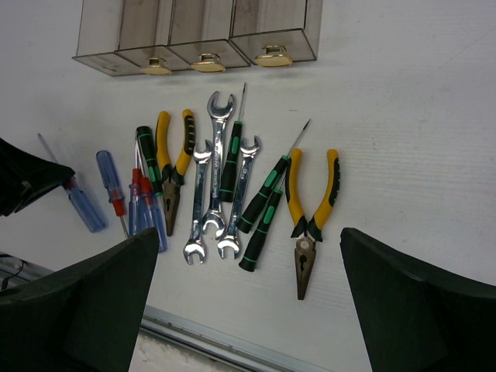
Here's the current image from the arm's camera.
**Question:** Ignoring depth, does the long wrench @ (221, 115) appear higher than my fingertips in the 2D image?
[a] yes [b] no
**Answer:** [a]

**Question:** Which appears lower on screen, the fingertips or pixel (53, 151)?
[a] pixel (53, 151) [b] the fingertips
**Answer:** [b]

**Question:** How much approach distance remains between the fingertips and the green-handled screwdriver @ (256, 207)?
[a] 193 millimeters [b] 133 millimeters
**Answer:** [b]

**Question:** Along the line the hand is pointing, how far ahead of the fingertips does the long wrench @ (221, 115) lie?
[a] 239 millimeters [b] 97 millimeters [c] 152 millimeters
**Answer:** [a]

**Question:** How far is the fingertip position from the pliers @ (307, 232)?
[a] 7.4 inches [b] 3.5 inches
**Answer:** [a]

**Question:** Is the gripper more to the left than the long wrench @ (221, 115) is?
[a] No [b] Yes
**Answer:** [a]

